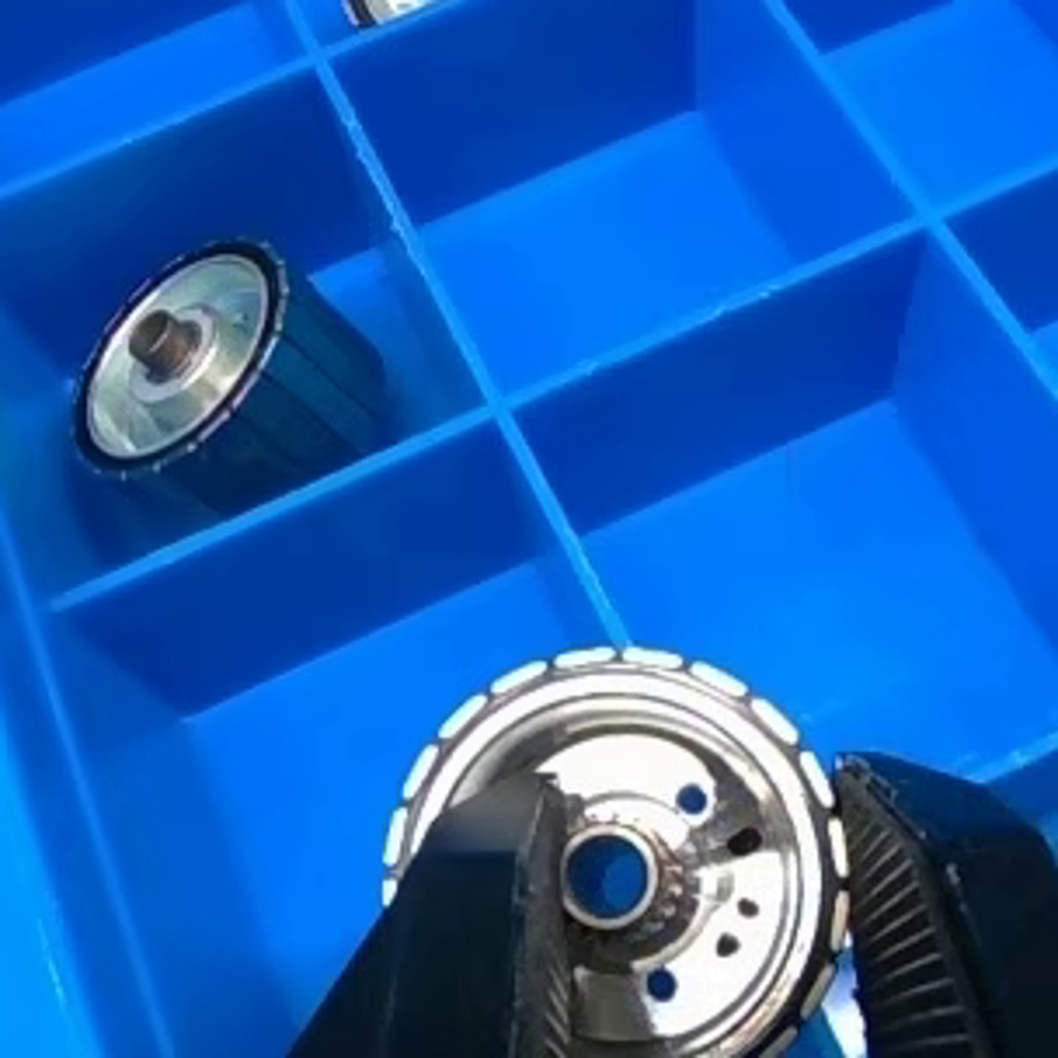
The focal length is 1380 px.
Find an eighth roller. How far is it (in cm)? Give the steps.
Location: (631, 875)
Edges: (487, 690), (791, 1039)
Size in the image = √((791 − 487)² + (1039 − 690)²) = 463 px
True size ≈ 3.6 cm
Depth = focal length × true size ÷ size in the image = 1380 × 3.6 ÷ 463 = 10.7 cm
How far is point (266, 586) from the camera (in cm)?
15.8
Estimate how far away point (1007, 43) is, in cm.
20.8
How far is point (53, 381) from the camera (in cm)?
18.8
